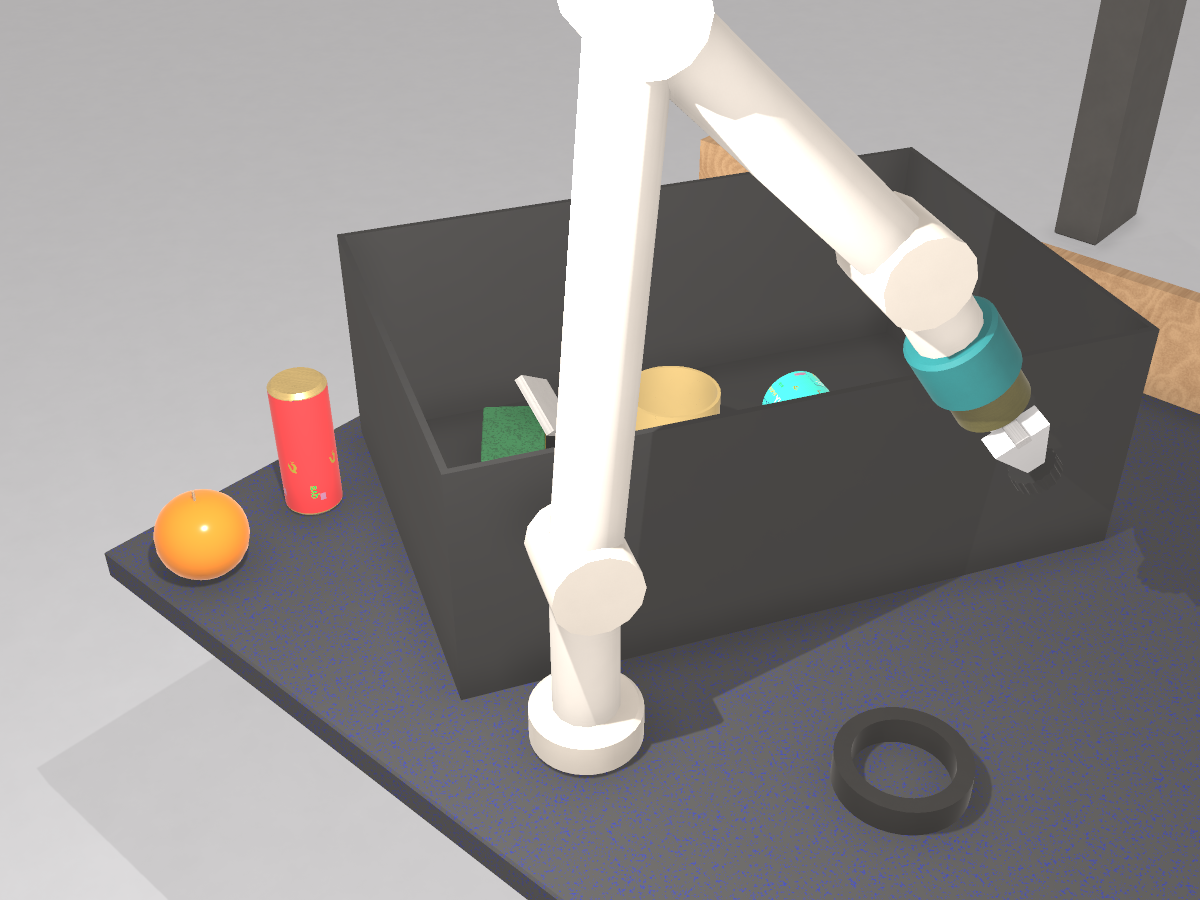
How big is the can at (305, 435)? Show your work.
True size ≈ 13.9 cm
Endpoints: (294, 368), (318, 513)
Apparent size = √((318 − 294)² + (513 − 368)²) = 147 px
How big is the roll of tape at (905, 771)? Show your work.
True size ≈ 10.0 cm
Endpoints: (832, 759), (972, 782)
Apparent size = √((972 − 832)² + (782 − 759)²) = 142 px
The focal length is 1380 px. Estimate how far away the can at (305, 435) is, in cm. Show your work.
Distance from the camera = focal length × true size / apparent size = 1380 × 13.9 / 147 = 130.5 cm
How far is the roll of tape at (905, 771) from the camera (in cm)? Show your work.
Distance from the camera = focal length × true size / apparent size = 1380 × 10.0 / 142 = 97.2 cm
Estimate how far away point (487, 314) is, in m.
1.37
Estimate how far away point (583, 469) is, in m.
0.89
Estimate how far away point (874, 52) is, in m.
4.46
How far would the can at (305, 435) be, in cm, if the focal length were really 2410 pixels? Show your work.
Distance from the camera = focal length × true size / apparent size = 2410 × 13.9 / 147 = 227.9 cm
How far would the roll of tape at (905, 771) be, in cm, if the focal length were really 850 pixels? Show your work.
Distance from the camera = focal length × true size / apparent size = 850 × 10.0 / 142 = 59.9 cm
